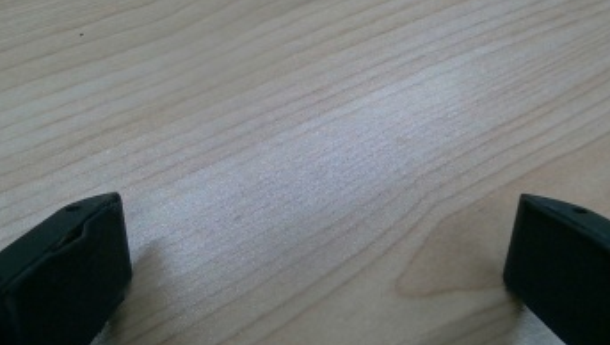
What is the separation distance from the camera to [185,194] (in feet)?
0.34

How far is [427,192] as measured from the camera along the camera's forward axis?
11.1cm

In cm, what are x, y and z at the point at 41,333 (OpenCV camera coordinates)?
(-4.2, 2.6, 5.7)

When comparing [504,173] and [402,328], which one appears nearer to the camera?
[402,328]

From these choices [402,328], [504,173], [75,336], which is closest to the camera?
[75,336]

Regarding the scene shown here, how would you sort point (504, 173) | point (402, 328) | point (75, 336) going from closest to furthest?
point (75, 336)
point (402, 328)
point (504, 173)

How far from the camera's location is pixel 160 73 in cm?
12.3

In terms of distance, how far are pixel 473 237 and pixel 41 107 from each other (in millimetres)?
133

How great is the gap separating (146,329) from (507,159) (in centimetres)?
11.0

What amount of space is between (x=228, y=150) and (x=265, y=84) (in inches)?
1.06

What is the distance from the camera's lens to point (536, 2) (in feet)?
0.50

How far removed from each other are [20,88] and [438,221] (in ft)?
0.44

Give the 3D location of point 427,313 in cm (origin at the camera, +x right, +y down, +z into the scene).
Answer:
(3.0, 3.5, 9.6)

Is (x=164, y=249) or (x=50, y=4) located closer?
(x=164, y=249)

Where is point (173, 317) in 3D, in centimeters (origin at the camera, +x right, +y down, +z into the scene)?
(-3.2, 3.5, 9.0)

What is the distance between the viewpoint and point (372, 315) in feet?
0.31

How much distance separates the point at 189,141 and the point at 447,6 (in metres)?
0.11

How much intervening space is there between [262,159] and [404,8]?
0.08m

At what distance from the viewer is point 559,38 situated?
0.14 m

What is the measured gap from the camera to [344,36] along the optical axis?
137mm

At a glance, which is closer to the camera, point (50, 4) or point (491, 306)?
point (491, 306)

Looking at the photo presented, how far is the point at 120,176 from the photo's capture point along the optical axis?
10.6 cm

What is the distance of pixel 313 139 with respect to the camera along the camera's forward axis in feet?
0.38
